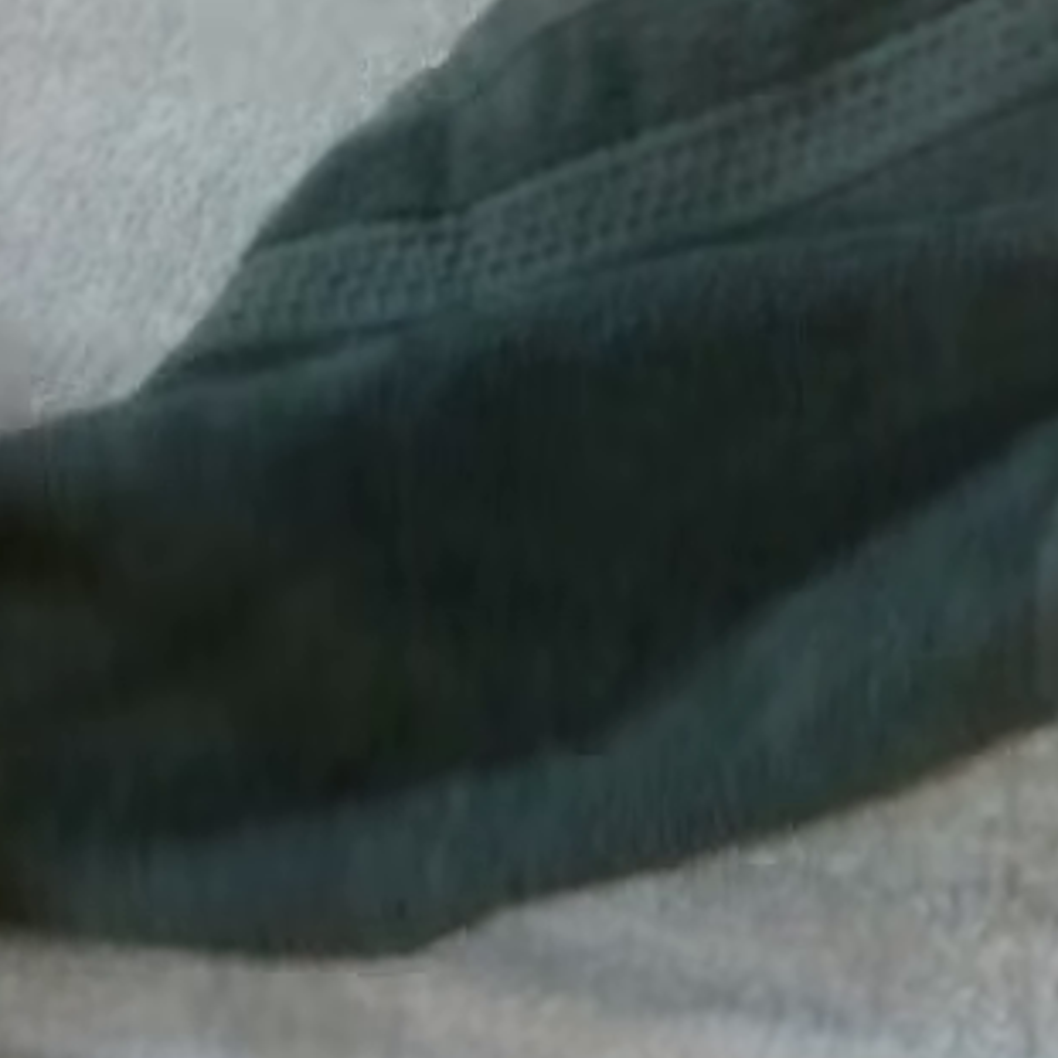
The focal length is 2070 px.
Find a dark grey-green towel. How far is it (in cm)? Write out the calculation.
Pixel: (607, 494)
Opposite edges: (313, 167), (580, 880)
Size in pixels = sqrt((580 - 313)^2 + (880 - 167)^2) = 761 px
Real size ≈ 16.2 cm
Distance = focal length * real size / size in pixels = 2070 * 16.2 / 761 = 44.1 cm
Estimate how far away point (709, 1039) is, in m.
0.419
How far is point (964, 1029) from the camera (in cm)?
40.0
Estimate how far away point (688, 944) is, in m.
0.422
